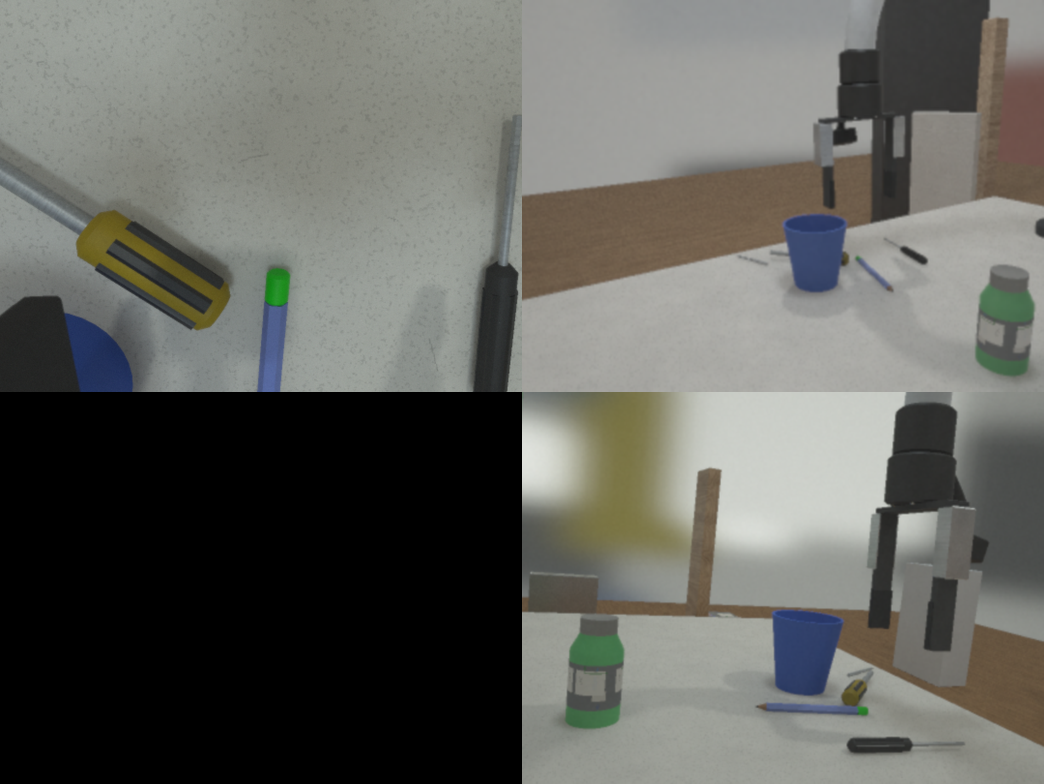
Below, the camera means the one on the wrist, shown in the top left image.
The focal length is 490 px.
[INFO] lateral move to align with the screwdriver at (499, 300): Right by 6.0 centimetres
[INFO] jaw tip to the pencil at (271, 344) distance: 9.4 centimetres
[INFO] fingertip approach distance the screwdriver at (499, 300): 7.6 centimetres
